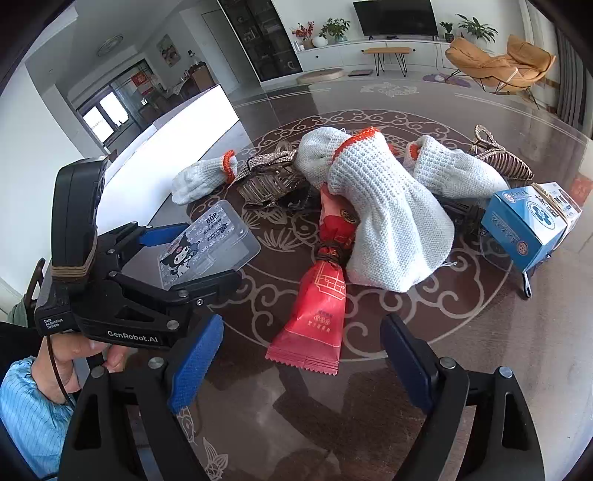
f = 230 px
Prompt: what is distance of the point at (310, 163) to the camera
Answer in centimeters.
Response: 18.0

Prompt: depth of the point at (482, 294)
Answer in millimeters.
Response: 114

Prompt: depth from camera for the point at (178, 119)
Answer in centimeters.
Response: 30.8

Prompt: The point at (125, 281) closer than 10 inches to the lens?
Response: Yes

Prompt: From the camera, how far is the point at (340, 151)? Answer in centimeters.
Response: 13.1

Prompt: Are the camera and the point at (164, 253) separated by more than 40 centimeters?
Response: No

